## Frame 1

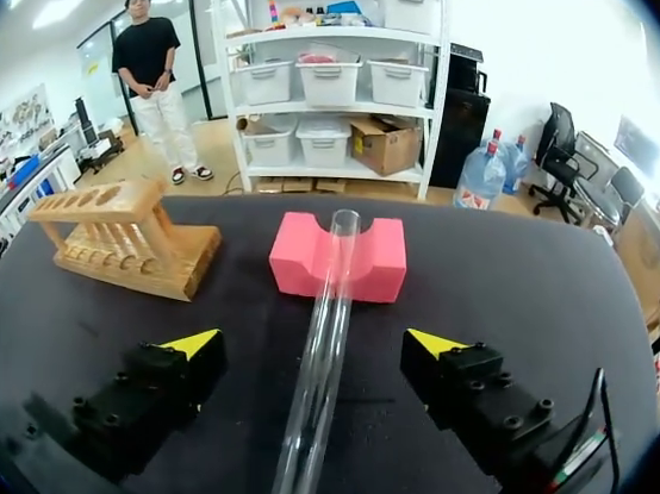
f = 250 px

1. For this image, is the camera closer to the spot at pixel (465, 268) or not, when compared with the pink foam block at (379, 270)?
No
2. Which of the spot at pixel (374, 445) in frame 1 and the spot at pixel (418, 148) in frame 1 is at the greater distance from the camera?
The spot at pixel (418, 148) in frame 1
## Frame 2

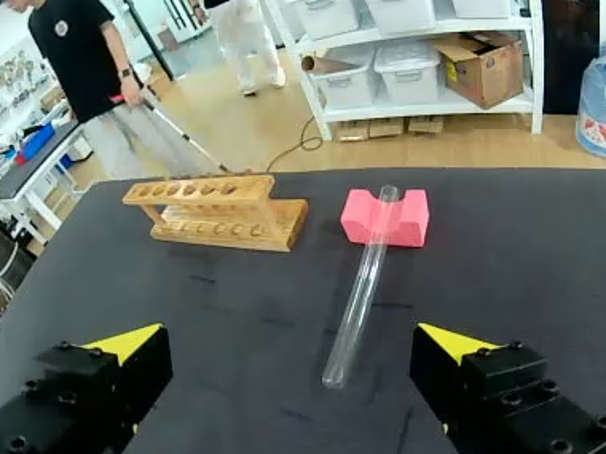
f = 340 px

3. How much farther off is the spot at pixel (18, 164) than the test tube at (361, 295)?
Approximately 139.5 centimetres
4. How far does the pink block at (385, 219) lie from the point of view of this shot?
Approximately 32.6 centimetres
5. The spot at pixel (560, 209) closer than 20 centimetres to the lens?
No
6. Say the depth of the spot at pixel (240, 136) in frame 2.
Approximately 228.2 centimetres
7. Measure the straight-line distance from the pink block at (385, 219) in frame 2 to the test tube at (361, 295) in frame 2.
Approximately 8.3 centimetres
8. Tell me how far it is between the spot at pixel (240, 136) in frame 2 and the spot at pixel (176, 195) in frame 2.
Approximately 201.9 centimetres
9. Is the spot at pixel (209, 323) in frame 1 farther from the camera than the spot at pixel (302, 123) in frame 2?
No
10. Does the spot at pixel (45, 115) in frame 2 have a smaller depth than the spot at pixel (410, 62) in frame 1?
No
